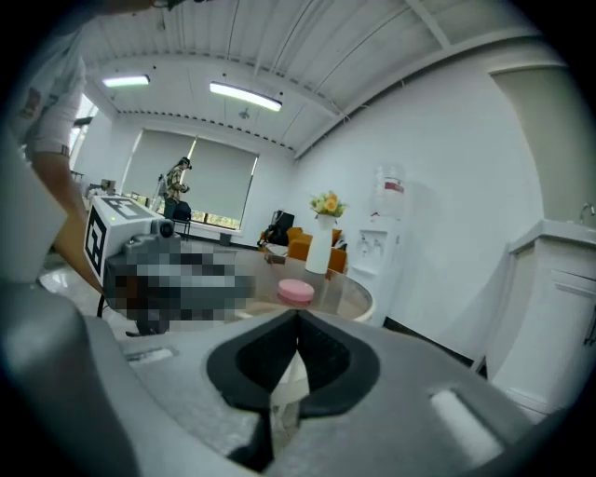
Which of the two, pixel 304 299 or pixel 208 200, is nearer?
pixel 304 299

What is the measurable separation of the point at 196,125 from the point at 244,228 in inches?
121.70

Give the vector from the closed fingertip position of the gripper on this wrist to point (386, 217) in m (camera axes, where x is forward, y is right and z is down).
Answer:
(0.795, 0.626, -0.201)

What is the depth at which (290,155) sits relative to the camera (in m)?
3.79

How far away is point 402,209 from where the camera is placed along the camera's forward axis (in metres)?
0.95

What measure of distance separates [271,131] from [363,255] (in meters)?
3.65

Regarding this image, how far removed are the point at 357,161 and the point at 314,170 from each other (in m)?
1.24

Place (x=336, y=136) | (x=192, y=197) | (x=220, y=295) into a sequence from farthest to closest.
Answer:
(x=192, y=197), (x=336, y=136), (x=220, y=295)

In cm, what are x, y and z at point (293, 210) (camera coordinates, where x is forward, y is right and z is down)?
(339.0, -12.5, -69.2)

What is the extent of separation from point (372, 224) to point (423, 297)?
0.67 metres

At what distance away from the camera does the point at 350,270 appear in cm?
109.3

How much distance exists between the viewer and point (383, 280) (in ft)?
2.84

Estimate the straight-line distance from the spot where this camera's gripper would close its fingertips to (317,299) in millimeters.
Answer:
252

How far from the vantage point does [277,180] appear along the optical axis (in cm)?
374.1

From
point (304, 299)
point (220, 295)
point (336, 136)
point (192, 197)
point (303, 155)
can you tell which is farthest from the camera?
point (303, 155)

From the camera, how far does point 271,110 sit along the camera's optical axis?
7.453 feet

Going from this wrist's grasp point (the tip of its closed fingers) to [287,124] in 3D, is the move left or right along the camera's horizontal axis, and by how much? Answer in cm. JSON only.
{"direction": "left", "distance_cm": 25.7}

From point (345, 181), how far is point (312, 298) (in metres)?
1.92

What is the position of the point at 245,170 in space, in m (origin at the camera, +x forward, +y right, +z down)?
(3.470, -1.454, -1.833)

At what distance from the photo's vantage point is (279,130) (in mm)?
2943

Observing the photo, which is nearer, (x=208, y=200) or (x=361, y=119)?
(x=361, y=119)

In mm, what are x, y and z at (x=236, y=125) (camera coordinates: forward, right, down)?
(2817, -1592, -2867)

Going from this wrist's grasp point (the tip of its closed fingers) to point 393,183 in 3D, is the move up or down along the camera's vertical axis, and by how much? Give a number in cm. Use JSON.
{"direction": "up", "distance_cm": 47.5}

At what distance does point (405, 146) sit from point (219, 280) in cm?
177.2

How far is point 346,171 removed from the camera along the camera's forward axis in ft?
6.14

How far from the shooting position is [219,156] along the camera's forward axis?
3.12 m

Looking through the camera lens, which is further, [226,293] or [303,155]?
[303,155]
